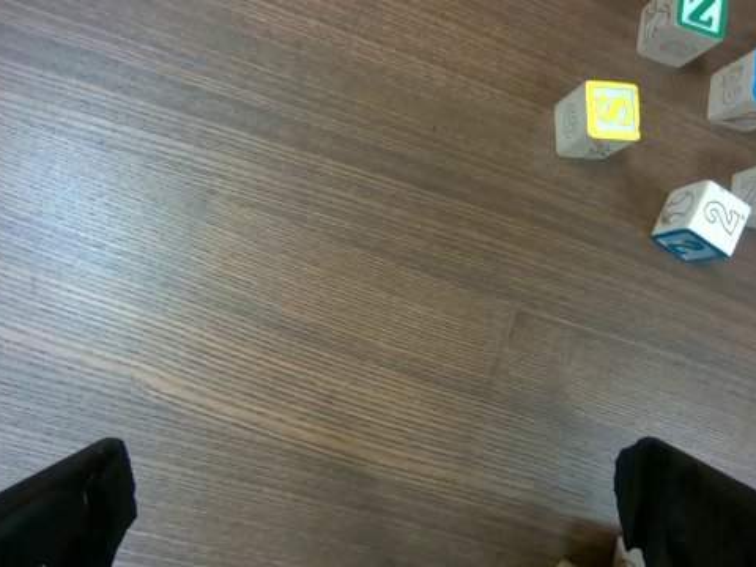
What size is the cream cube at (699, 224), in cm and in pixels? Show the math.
Actual size ≈ 4.1 cm
Opposite edges: (683, 258), (719, 186)
Size in pixels = √((719 − 683)² + (258 − 186)²) = 80 px
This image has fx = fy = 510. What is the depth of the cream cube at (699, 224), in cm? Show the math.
Distance from the camera = focal length × actual size ÷ size in pixels = 510 × 4.1 ÷ 80 = 26.1 cm
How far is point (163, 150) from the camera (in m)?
0.242
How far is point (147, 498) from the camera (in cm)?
22.6
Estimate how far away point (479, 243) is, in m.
0.267
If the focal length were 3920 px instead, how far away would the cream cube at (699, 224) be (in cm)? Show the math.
Distance from the camera = focal length × actual size ÷ size in pixels = 3920 × 4.1 ÷ 80 = 200.9 cm
